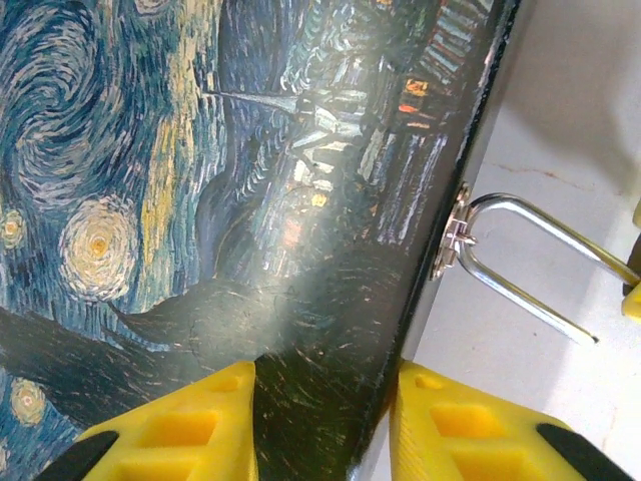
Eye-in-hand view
Q1. the shackle at (521,256) or the spot at pixel (139,420) nearer to camera
A1. spot at pixel (139,420)

Q2. is the spot at pixel (101,373) behind the spot at pixel (411,116) depth-wise
Answer yes or no.
A2. yes

Q3. Tell me if the spot at pixel (350,376) is beyond 50 mm from the camera. Answer yes or no.
A3. yes

